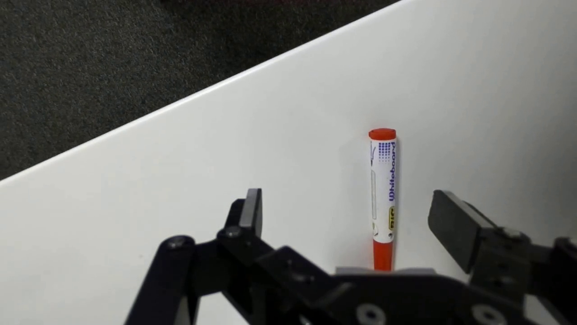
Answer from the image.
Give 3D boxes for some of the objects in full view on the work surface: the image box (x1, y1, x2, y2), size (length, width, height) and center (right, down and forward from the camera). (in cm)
1. red whiteboard marker: [369, 128, 396, 271], [12.9, 1.9, 2.3], [7.7, 3.5, 27.7] cm

